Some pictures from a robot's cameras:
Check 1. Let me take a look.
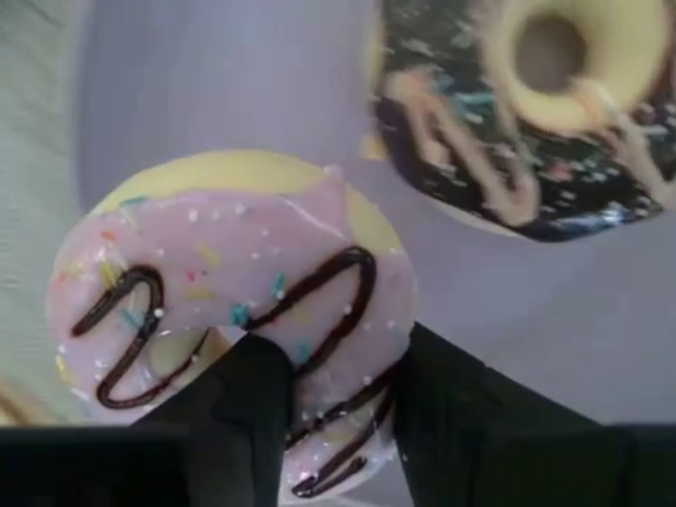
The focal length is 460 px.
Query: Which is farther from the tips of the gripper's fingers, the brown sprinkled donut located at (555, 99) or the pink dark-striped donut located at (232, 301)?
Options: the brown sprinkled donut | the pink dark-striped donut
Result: the brown sprinkled donut
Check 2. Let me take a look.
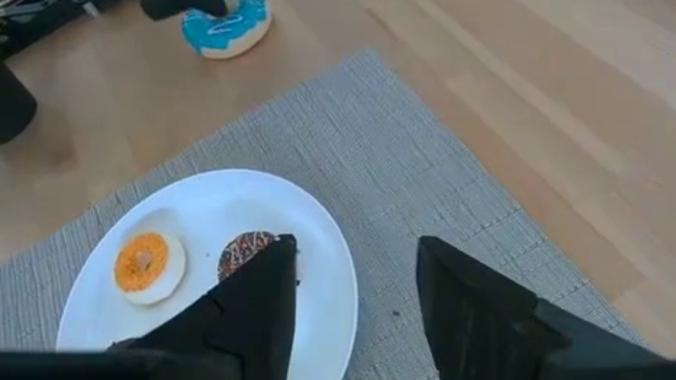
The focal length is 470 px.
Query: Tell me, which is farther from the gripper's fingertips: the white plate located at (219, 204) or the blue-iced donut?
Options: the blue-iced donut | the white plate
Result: the blue-iced donut
